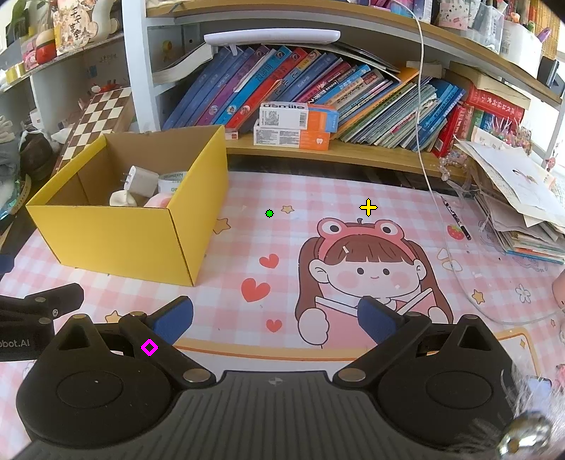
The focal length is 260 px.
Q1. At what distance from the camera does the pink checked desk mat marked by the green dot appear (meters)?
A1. 0.403

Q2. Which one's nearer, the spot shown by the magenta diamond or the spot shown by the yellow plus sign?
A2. spot shown by the magenta diamond

